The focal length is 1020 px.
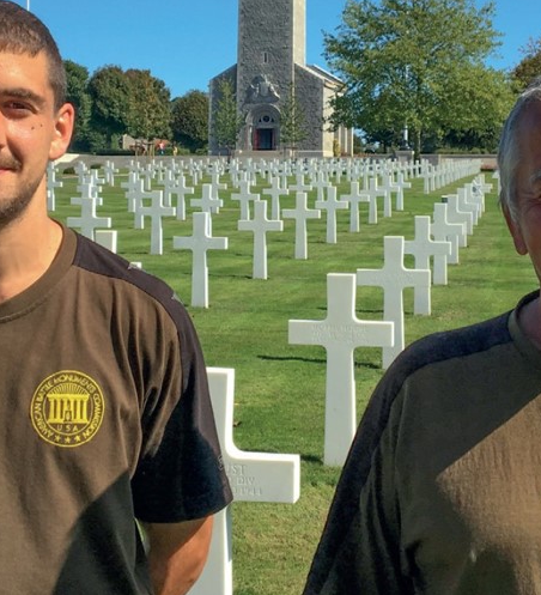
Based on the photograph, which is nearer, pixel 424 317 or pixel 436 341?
pixel 436 341

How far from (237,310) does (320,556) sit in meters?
8.47

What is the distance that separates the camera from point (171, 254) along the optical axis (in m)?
14.5

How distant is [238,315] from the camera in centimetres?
983

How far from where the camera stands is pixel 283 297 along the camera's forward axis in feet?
35.6

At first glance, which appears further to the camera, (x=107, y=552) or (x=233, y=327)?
(x=233, y=327)

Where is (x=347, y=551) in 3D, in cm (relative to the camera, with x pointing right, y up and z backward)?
(12, -40, -162)

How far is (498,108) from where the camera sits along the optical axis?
4730cm

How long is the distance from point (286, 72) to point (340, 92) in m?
18.2

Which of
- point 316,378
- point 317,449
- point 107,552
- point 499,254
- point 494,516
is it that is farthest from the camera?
point 499,254

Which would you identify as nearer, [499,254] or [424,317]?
[424,317]

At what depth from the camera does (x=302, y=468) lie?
522 centimetres

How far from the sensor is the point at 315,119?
6770 centimetres

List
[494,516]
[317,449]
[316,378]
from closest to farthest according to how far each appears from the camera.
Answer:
1. [494,516]
2. [317,449]
3. [316,378]

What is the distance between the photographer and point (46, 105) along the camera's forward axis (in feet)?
6.55

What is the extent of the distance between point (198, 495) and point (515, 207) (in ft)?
2.82

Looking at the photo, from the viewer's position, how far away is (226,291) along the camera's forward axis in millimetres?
11380

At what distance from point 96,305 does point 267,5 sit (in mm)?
68548

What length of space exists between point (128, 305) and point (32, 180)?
31cm

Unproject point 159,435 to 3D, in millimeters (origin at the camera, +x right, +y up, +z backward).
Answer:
(-211, -262, -1952)

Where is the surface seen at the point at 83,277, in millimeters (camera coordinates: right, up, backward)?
(-353, 39, -1926)

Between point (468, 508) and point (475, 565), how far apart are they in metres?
0.08

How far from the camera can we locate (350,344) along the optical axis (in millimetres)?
5432
